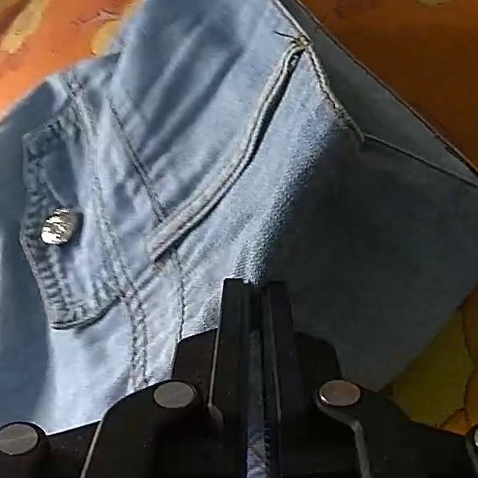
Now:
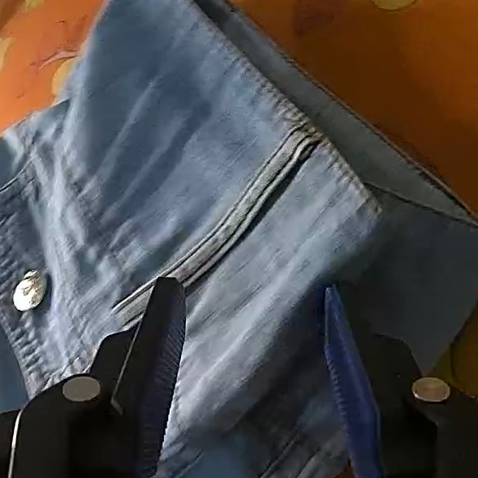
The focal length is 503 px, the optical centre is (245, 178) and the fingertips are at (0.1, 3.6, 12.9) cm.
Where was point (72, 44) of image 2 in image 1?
[115, 6]
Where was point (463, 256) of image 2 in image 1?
out of view
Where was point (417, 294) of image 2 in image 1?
[433, 251]
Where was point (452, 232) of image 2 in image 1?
[473, 198]
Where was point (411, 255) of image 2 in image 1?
[436, 214]
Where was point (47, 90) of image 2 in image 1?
[86, 47]
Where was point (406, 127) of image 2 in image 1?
[436, 107]
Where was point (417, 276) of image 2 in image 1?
[435, 234]
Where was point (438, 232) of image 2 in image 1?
[461, 197]
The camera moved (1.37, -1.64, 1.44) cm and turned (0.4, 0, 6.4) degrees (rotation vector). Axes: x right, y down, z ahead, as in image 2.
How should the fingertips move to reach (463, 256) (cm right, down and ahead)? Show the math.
Match in image 1: out of view, so can't triangulate
Depth ~ 13.4 cm
Right of the camera ~ 6.3 cm
Down from the camera ~ 2.3 cm
From the fingertips = (right, down, depth) - fingertips = (6.3, 2.3, 13.4) - (0.1, 3.6, 12.9) = (6.2, -1.3, 0.5) cm
Between the fingers? no
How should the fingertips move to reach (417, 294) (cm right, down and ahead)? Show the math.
Match in image 1: (433, 251)
Lens distortion: too large to triangulate
Depth ~ 13.6 cm
Right of the camera ~ 5.0 cm
Down from the camera ~ 3.4 cm
From the fingertips = (right, down, depth) - fingertips = (5.0, 3.4, 13.6) - (0.1, 3.6, 12.9) = (4.9, -0.2, 0.7) cm
Between the fingers? maybe
